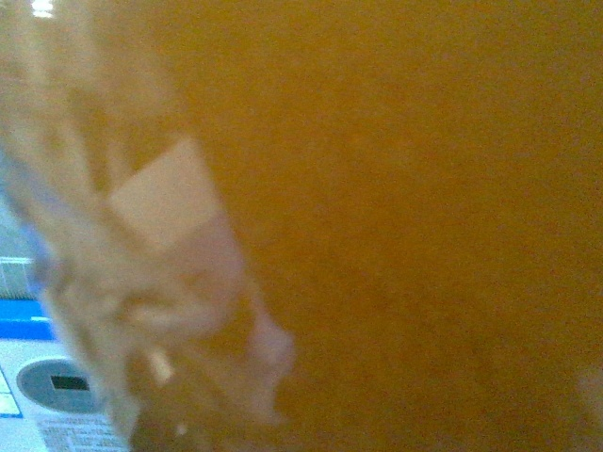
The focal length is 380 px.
Q1. How far does point (427, 212) lie from the point of view of this shot? Roughly is fine.
A1. 0.12 m

Q2. How far away from the viewer does point (251, 195) sit? Roughly is fine.
A2. 0.14 m

Q3. What distance is point (367, 177) from the camera at? Roughly is fine.
A3. 0.12 m

Q4. What's the camera depth reading for point (505, 141)? Roughly is fine.
A4. 0.11 m

Q5. What is the depth value of point (428, 135)? Roughly is fine.
A5. 0.12 m

Q6. Estimate depth: point (435, 169). Roughly is fine.
A6. 0.12 m

Q7. Length of the straight line joining point (505, 141) and point (427, 212)? Roughly is fine.
A7. 0.03 m

Q8. Quick check: how far is point (251, 195) from point (367, 177)? Roughly is fine.
A8. 0.04 m

